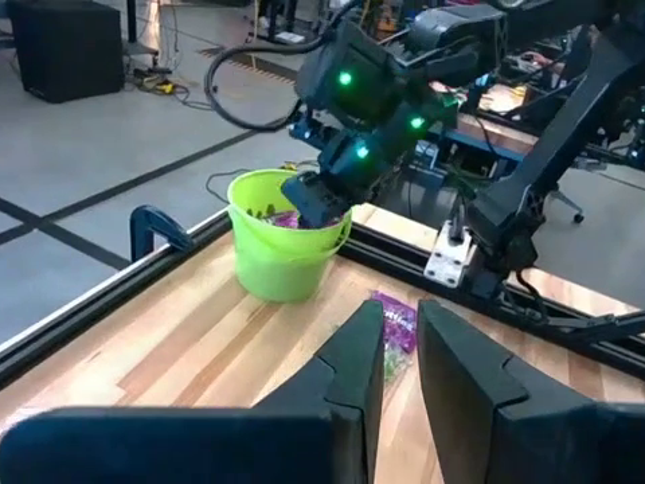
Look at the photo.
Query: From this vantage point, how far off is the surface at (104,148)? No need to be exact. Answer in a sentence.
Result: The surface at (104,148) is at a depth of 2.76 metres.
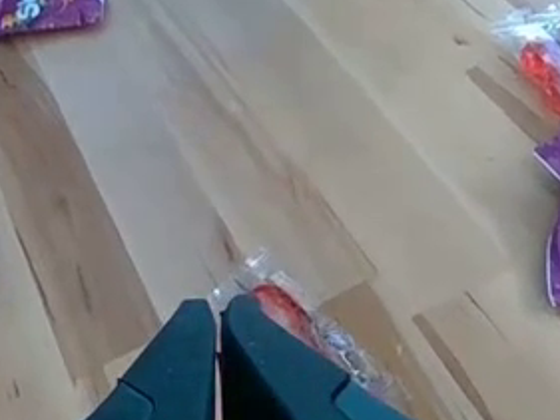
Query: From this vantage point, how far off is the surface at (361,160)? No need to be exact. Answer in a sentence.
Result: The surface at (361,160) is at a depth of 0.30 metres.
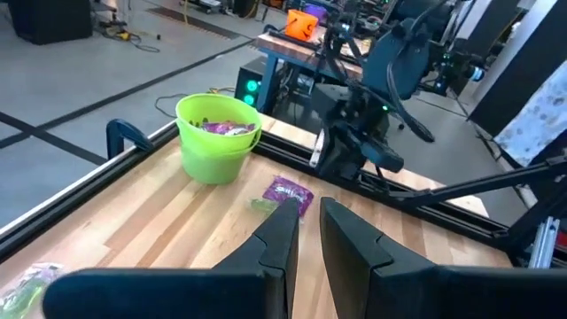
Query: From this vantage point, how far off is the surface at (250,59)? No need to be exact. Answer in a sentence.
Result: The surface at (250,59) is at a depth of 4.03 metres.
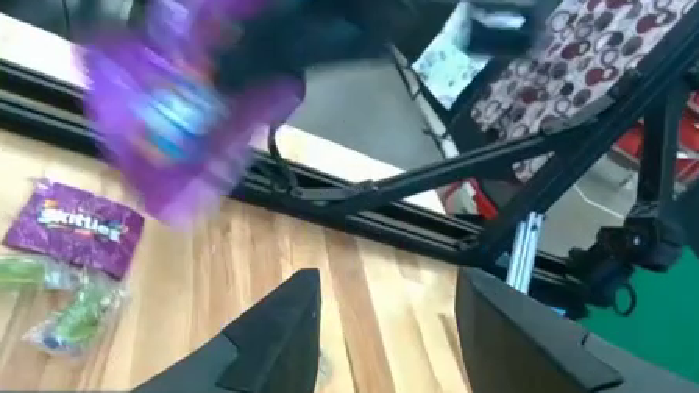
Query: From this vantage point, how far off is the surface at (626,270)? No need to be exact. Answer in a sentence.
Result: The surface at (626,270) is at a depth of 0.71 metres.
